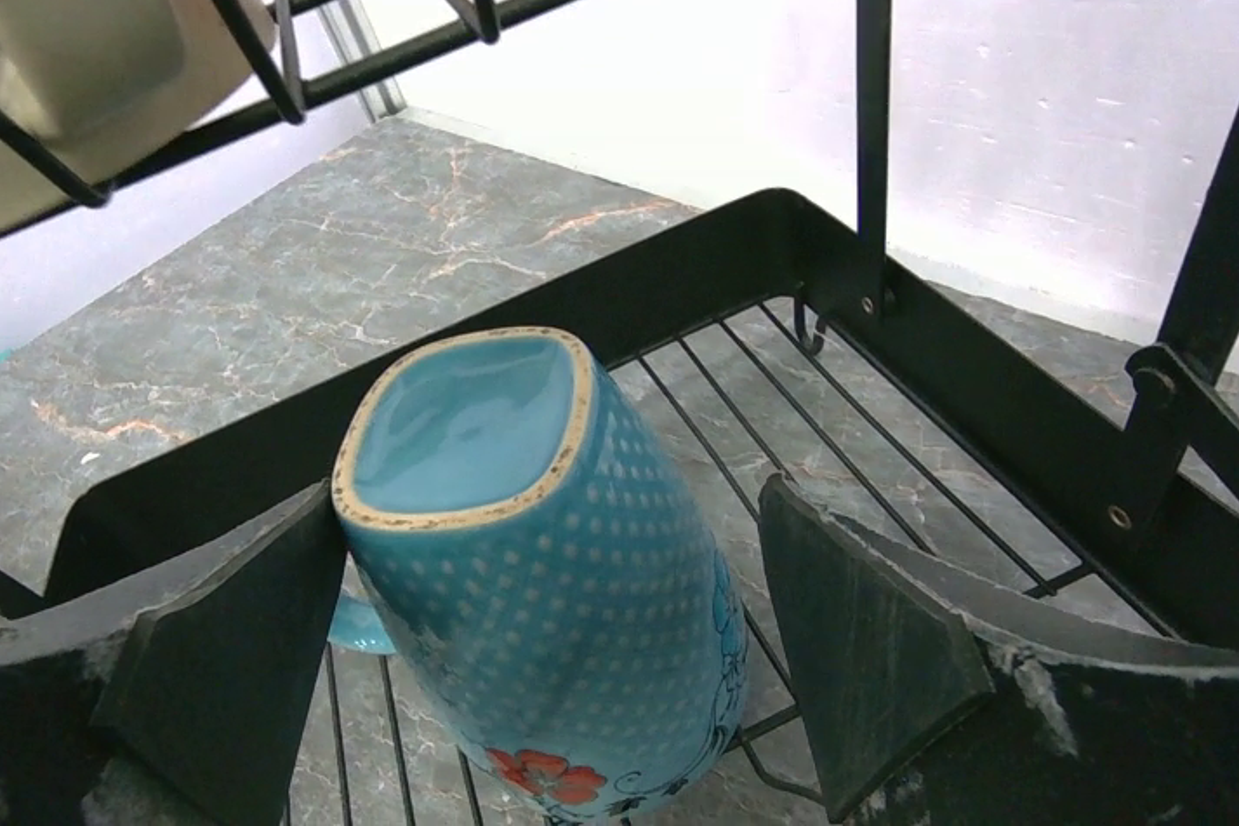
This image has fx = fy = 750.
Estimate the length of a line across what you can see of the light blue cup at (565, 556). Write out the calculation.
True size ≈ 5.6 cm
Edge pixels: (415, 672), (675, 471)
Size in the image = √((675 - 415)² + (672 - 471)²) = 329 px
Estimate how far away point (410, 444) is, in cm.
12.9
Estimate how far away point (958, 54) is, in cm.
28.4
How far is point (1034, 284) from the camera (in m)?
0.316
